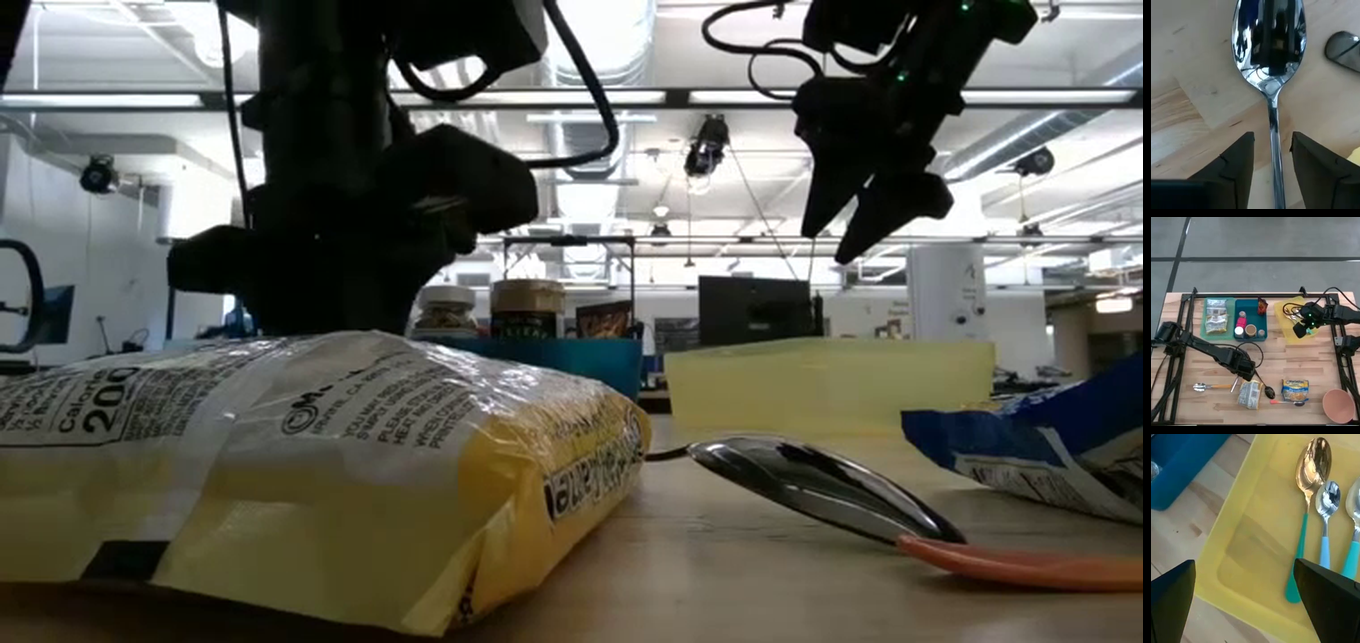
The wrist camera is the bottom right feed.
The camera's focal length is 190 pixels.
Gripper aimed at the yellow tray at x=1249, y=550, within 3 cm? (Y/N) N
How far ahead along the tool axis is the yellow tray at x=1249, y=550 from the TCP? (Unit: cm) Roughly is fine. 14 cm
